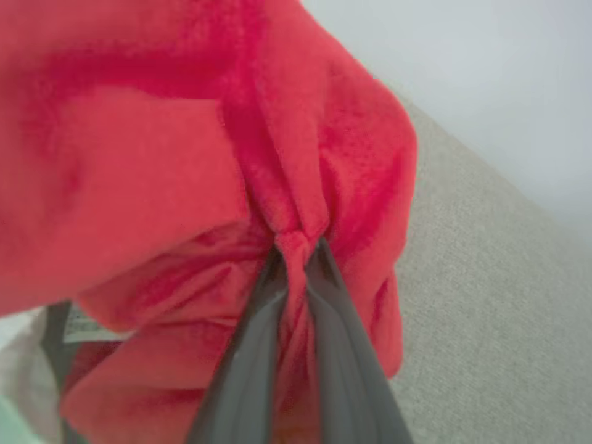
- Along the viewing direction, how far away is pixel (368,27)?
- 0.321 meters.
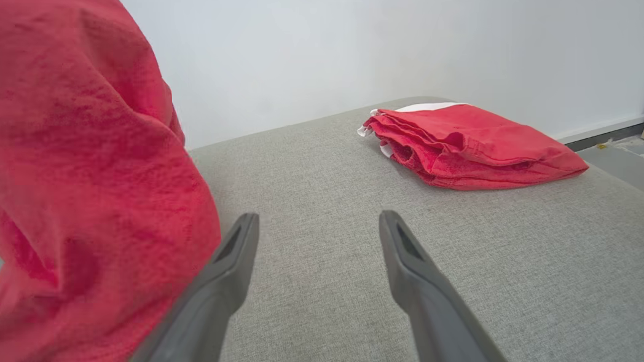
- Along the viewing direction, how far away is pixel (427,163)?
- 0.256 meters.
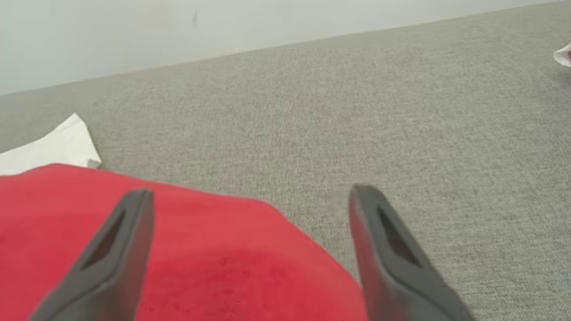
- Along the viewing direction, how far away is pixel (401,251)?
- 0.094 meters.
